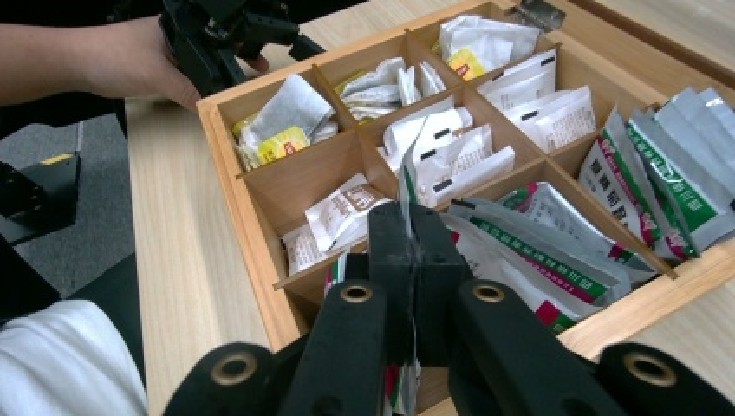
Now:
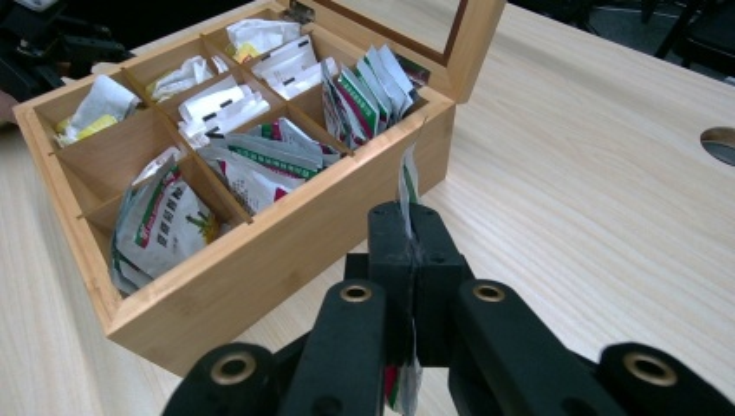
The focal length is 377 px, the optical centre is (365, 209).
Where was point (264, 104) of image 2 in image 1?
[508, 152]
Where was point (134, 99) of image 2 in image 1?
[329, 111]
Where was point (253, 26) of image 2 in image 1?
[477, 27]
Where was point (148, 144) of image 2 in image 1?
[336, 170]
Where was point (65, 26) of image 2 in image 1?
[249, 3]
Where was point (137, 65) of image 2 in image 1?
[329, 62]
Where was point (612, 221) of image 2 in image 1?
out of view
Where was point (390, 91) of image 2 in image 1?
out of view
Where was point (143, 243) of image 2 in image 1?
hidden
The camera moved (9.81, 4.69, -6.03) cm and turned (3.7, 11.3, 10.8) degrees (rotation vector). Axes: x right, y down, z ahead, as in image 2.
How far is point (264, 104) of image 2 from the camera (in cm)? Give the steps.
Same point in image 1: (508, 152)
Lens distortion: small
Corrected for the turn = (508, 152) rotated by (-3.7, -11.3, -10.8) degrees = (417, 161)
Shift in x = 417 - 264 = 153 px
Pixels from centre = 417 - 365 = 52 px
Depth = (focal length × move right - pixels from centre × move ahead) / shift = (377 × 9.81 - 52 × (-6.03)) / 153 = (3698.37 - (-313.56)) / 153 = 4011.93 / 153 = 26.2 cm
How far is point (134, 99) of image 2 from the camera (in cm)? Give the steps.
Same point in image 1: (329, 111)
Lens distortion: small
Corrected for the turn = (329, 111) rotated by (-3.7, -11.3, -10.8) degrees = (237, 149)
Shift in x = 237 - 134 = 103 px
Pixels from centre = 237 - 365 = -128 px
Depth = (focal length × move right - pixels from centre × move ahead) / shift = (377 × 9.81 - (-128) × (-6.03)) / 103 = (3698.37 - 771.84) / 103 = 2926.53 / 103 = 28.4 cm
